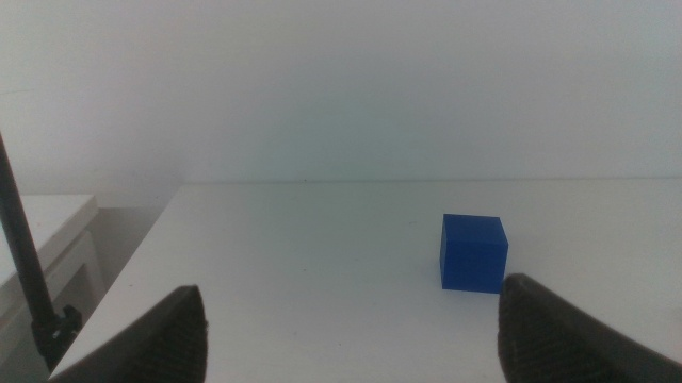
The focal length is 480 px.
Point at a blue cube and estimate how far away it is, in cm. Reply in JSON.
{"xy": [474, 245], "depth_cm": 40.6}
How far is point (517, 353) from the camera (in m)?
0.109
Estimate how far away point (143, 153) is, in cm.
63.2
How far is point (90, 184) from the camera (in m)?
0.651
